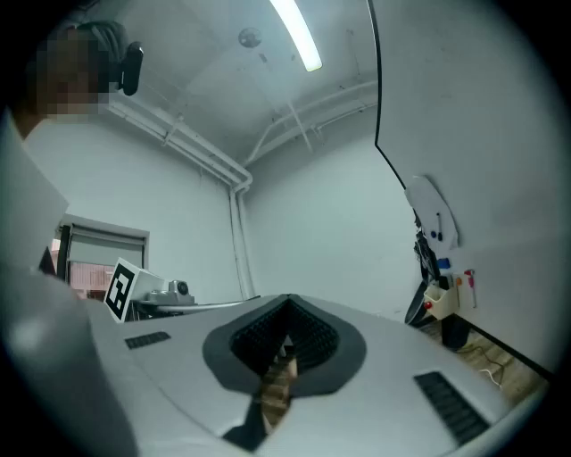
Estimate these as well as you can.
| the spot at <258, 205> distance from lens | 2.37 m |
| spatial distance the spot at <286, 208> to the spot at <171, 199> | 1.59 m |
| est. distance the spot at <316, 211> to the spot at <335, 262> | 0.77 m |
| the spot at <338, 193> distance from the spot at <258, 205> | 1.37 m |
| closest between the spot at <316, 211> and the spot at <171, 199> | the spot at <171, 199> |
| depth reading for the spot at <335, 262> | 1.68 m |
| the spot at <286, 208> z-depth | 2.13 m |
